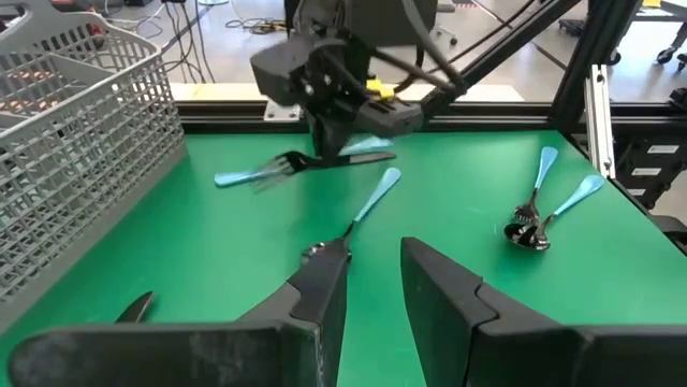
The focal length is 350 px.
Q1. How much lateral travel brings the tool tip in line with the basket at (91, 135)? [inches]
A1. Left 9.6 inches

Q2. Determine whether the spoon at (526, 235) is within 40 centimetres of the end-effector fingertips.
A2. Yep

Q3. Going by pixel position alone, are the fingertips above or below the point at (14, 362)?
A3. Above

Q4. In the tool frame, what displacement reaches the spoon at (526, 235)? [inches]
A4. Right 6.4 inches, down 3.7 inches and forward 8.1 inches

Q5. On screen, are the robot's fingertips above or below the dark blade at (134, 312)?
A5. Above

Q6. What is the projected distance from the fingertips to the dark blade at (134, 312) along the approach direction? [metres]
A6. Approximately 0.131 metres

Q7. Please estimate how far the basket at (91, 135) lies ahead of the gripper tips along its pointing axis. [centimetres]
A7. Approximately 21.7 centimetres

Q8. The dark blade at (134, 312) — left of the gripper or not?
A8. Yep

